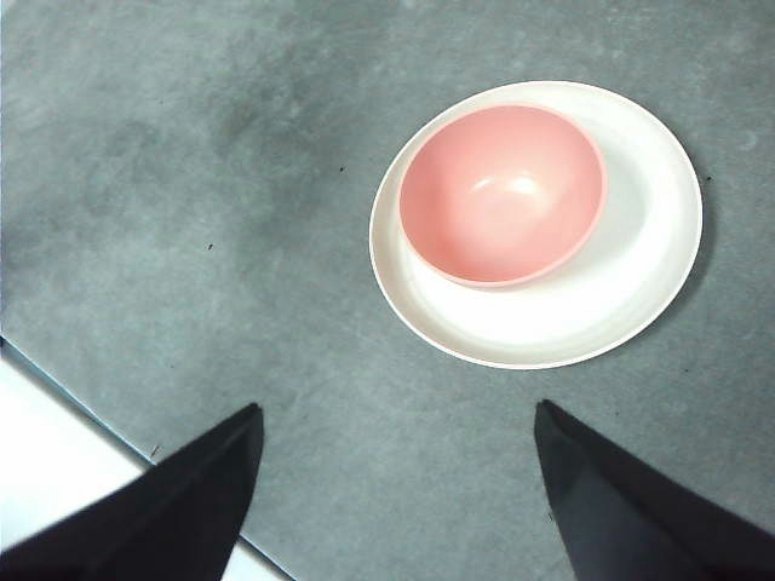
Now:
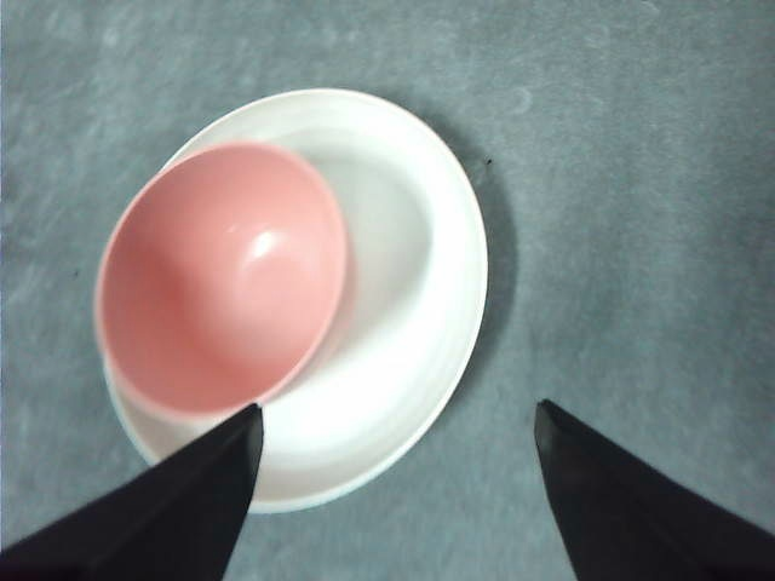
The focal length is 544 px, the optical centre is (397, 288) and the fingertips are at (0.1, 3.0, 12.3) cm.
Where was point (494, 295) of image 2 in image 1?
[689, 275]
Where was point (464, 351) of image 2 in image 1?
[656, 306]
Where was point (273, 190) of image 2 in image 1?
[542, 149]
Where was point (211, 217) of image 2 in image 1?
[480, 156]
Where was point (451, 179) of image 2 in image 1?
[680, 180]
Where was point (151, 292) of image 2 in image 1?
[424, 194]
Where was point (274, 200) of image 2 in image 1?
[537, 156]
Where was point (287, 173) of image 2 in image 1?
[567, 138]
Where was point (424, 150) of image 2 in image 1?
[663, 153]
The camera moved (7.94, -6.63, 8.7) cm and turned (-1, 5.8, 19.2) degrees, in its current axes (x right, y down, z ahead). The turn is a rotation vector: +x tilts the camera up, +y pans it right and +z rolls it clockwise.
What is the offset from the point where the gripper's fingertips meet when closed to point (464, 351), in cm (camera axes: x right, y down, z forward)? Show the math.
Match in image 1: (656, 306)
Lens distortion: small
Corrected for the turn = (656, 306) rotated by (1, -5.8, -19.2) degrees = (583, 222)
Parallax in y = 222 − 351 = -129 px
Pixels from centre = 222 − 288 = -66 px
Depth = (focal length × move down − pixels from centre × move ahead) / parallax = (544 × (-6.63) − (-66) × 8.7) / (-129) = (-3606.72 − (-574.2)) / (-129) = -3032.52 / (-129) = 23.5 cm
Right of the camera = (x − centre x) × depth / focal length = (464 − 397) × 23.5 / 544 = 2.9 cm
Down from the camera = (y − centre y) × depth / focal length = (351 − 288) × 23.5 / 544 = 2.7 cm
Offset = (right, down, depth) − fingertips = (2.9, 2.7, 23.5) − (0.1, 3.0, 12.3) = (2.8, -0.3, 11.2) cm
Is that point where the fingertips would close? no
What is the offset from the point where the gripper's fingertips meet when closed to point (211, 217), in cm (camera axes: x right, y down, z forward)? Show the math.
Match in image 1: (480, 156)
Lens distortion: small
Corrected for the turn = (480, 156) rotated by (1, -5.8, -19.2) degrees = (376, 136)
Parallax in x = 376 − 211 = 165 px
Pixels from centre = 376 − 397 = -21 px
Depth = (focal length × move right − pixels from centre × move ahead) / parallax = (544 × 7.94 − (-21) × 8.7) / 165 = (4319.36 − (-182.7)) / 165 = 4502.06 / 165 = 27.3 cm
Right of the camera = (x − centre x) × depth / focal length = (211 − 397) × 27.3 / 544 = -9.3 cm
Down from the camera = (y − centre y) × depth / focal length = (217 − 288) × 27.3 / 544 = -3.6 cm
Offset = (right, down, depth) − fingertips = (-9.3, -3.6, 27.3) − (0.1, 3.0, 12.3) = (-9.4, -6.6, 15.0) cm
Is that point where the fingertips would close? no
